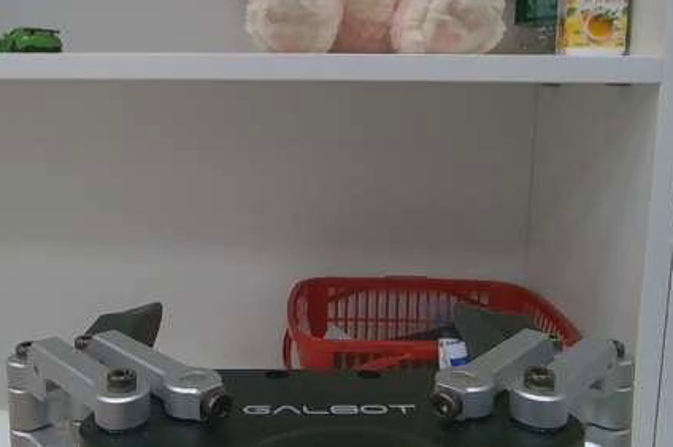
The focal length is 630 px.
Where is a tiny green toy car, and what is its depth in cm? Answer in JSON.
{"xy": [18, 40], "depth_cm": 50.0}
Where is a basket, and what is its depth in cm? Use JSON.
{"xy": [364, 309], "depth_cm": 68.9}
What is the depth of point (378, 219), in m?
0.687
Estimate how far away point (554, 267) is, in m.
0.603
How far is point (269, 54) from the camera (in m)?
0.433
